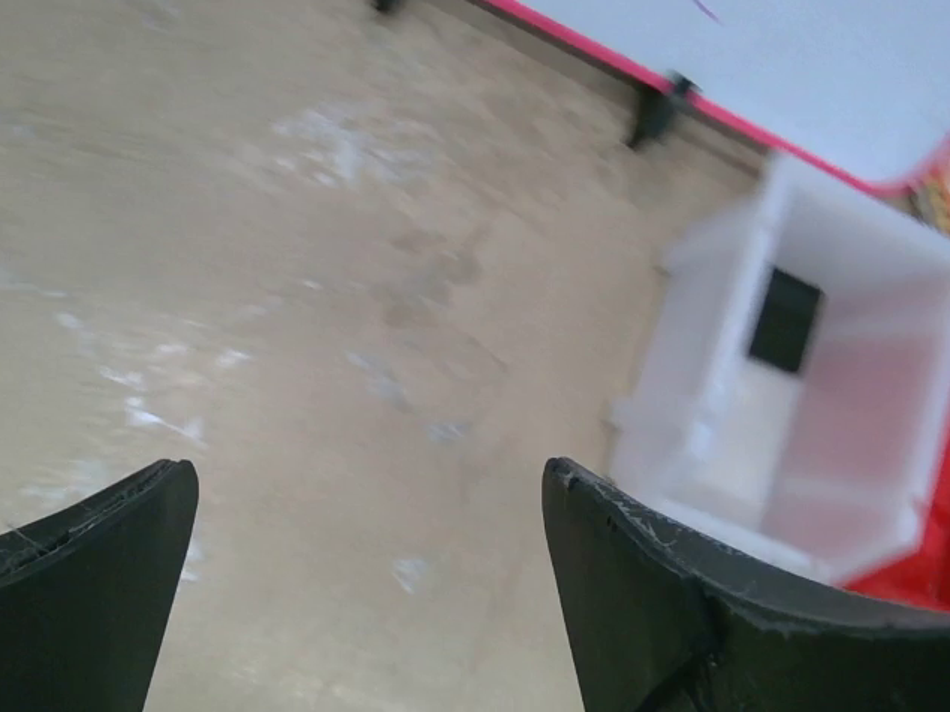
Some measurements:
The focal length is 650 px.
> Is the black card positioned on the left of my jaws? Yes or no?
No.
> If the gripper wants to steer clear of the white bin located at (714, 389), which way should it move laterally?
Left.
